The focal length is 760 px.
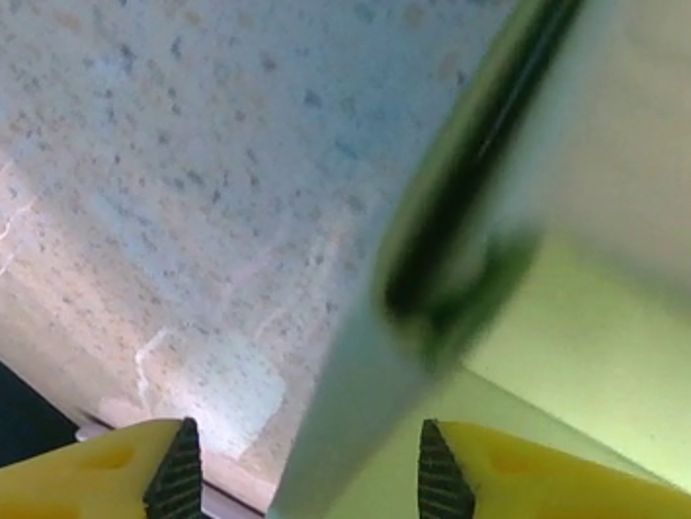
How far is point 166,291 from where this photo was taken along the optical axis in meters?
0.198

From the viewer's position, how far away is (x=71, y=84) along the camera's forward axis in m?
0.127

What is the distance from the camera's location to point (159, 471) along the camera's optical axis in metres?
0.075

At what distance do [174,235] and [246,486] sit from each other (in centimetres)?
27.3

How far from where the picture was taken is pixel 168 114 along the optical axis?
0.118 meters

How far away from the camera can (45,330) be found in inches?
13.63

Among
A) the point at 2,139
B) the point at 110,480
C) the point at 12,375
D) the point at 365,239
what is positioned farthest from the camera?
the point at 12,375

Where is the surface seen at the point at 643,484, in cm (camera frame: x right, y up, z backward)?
(2.8, -2.1, -7.6)

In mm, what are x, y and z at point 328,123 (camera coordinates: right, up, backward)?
(-2, 18, -98)

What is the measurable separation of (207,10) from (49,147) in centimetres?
8.1

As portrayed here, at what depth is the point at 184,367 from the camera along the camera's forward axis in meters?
0.260

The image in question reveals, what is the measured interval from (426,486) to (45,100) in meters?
0.097

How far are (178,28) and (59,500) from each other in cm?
5.9

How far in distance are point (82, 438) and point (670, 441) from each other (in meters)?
0.563

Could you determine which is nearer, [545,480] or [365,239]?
[545,480]

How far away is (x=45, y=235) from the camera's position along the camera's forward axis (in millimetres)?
216

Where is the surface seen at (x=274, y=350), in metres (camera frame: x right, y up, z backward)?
(-0.018, -0.022, -0.191)

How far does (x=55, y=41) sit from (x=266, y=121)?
0.040 metres

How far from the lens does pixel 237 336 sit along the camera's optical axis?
19.8cm

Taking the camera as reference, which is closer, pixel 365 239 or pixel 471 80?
pixel 471 80

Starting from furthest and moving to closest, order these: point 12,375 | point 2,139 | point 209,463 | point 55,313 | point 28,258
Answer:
point 12,375 > point 209,463 > point 55,313 > point 28,258 > point 2,139

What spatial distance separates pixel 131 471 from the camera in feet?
0.249

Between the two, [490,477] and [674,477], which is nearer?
[490,477]
